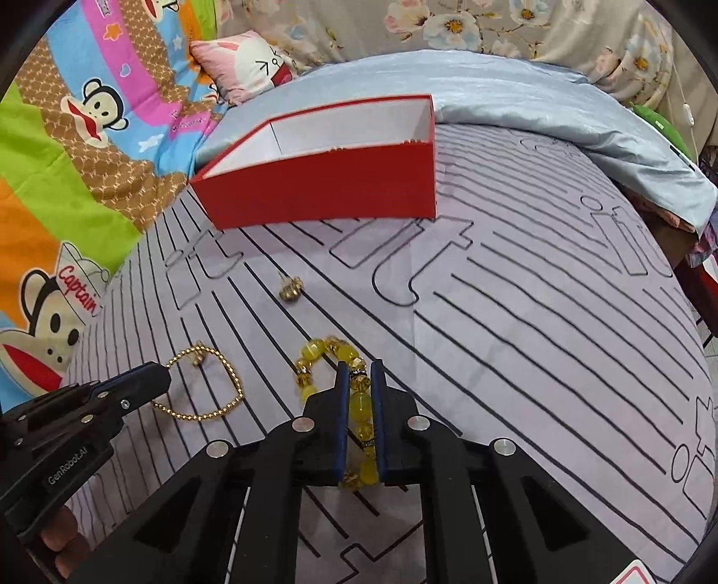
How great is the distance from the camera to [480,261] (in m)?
0.18

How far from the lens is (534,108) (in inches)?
11.61

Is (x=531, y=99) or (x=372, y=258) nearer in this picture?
(x=372, y=258)

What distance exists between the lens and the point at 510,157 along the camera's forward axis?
0.25 m

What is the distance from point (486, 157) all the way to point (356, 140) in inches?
6.80

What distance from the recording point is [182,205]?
344mm

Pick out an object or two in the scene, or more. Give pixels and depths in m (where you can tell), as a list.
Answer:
- box (329, 183): 0.200 m
- yellow bead bracelet (359, 404)
- pale blue quilt (538, 103): 0.319 m
- sheet (210, 395): 0.155 m

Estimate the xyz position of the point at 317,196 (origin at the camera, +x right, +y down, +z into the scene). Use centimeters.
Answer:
(-3.5, -8.6, 21.3)

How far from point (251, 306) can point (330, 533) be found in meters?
0.16

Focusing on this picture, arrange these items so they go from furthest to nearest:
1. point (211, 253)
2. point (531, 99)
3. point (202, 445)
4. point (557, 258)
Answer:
point (531, 99) > point (211, 253) > point (557, 258) > point (202, 445)

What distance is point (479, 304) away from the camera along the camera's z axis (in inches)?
6.17

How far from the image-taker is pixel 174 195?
1.337 feet

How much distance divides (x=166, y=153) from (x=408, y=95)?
1.660 feet

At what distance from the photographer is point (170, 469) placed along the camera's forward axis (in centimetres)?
12.4

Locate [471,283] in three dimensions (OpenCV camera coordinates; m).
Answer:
(0.071, -0.012, 0.167)

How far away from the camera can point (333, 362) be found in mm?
155

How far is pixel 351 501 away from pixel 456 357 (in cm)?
9.2

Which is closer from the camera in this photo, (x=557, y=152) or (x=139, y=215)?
(x=557, y=152)
